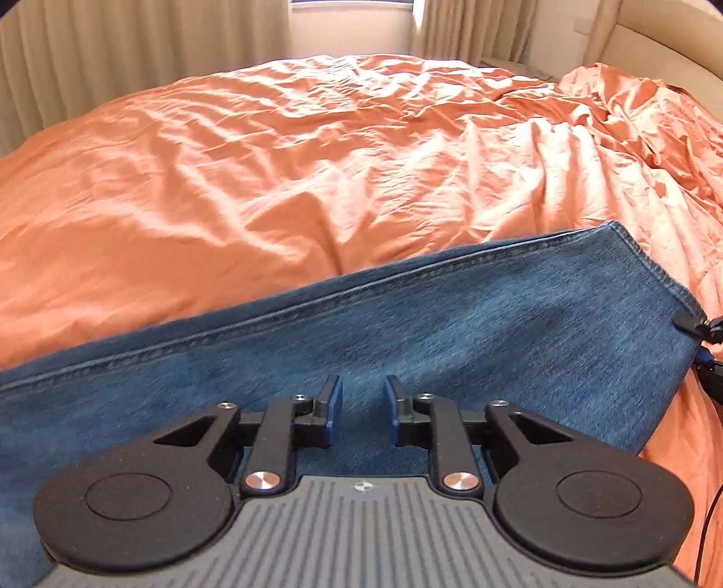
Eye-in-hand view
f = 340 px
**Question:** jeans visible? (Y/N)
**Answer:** Y

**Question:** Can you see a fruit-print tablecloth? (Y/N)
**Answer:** N

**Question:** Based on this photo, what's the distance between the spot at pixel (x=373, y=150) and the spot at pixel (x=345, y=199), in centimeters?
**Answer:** They're about 12.2 cm apart.

